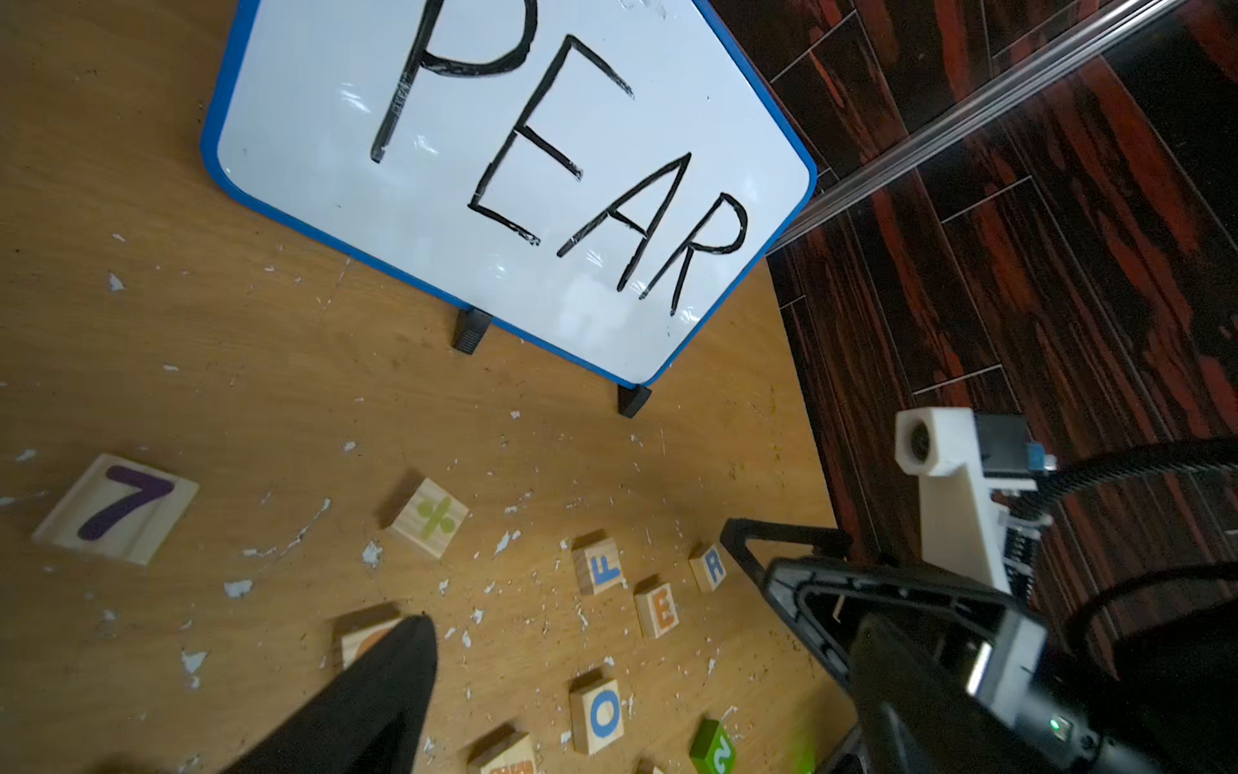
Q1. Find the true width of the block seen at [427, 522]. (in inches)
A1. 1.2

Q2. Let me know the depth of the blue-framed whiteboard reading PEAR. (in inches)
A2. 10.1

Q3. I'd like the distance from the camera to the block seen at [427, 522]. (in inches)
A3. 9.3

